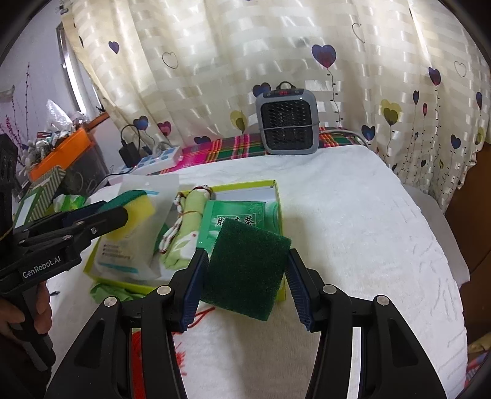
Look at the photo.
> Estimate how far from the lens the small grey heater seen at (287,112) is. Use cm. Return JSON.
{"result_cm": 31.0}
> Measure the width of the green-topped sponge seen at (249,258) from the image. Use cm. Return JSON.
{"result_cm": 4.4}
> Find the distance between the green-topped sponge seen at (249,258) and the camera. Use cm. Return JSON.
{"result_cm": 10.8}
